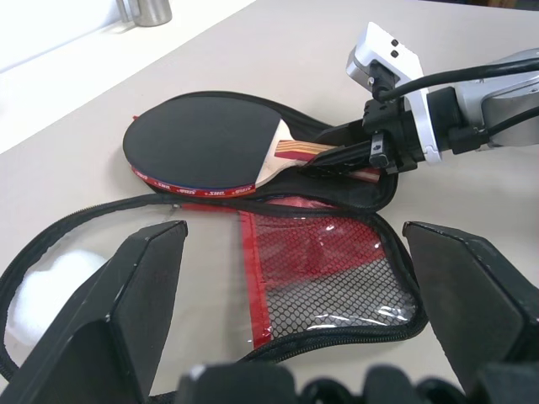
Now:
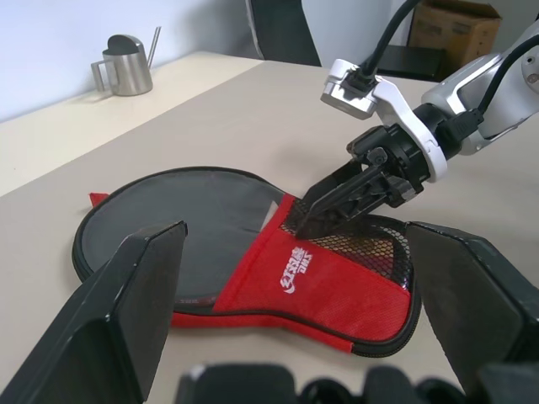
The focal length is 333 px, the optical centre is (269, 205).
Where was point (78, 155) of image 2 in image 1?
[113, 81]
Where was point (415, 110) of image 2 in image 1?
moved
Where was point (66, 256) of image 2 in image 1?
[117, 156]
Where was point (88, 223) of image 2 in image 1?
[132, 133]
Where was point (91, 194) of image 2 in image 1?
[130, 112]
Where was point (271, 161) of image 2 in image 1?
[285, 83]
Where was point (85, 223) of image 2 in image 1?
[129, 133]
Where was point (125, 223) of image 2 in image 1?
[162, 132]
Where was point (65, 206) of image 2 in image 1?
[109, 122]
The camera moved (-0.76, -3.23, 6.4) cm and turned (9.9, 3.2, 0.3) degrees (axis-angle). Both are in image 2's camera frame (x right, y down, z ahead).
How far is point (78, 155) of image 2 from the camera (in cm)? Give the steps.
Same point in image 1: (113, 81)
Lens distortion: small
With the camera's turn undone = (113, 81) rotated by (-9.9, -3.2, -0.3) degrees = (97, 142)
Disparity in x = 97 - 78 = 19 px
Pixels from centre = 97 - 269 = -172 px
Depth = (focal length * move right - pixels from centre * move ahead) / disparity = (333 * (-0.76) - (-172) * 6.4) / 19 = (-253.08 - (-1100.8)) / 19 = 847.72 / 19 = 44.6 cm
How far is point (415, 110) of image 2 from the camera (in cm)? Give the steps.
Same point in image 1: it moved, so can't triangulate
Depth ≈ 24.5 cm
